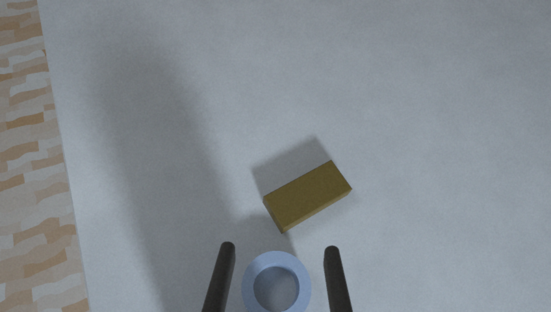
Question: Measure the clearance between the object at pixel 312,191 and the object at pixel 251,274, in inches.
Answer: 0.6 inches

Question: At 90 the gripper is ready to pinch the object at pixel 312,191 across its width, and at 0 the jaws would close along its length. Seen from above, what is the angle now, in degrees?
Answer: 33°

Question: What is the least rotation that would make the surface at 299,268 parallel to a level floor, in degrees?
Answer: 0°

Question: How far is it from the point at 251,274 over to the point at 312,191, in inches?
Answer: 3.1 inches

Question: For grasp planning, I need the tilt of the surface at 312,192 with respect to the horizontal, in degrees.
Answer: 0°

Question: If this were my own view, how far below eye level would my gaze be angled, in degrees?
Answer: 64°

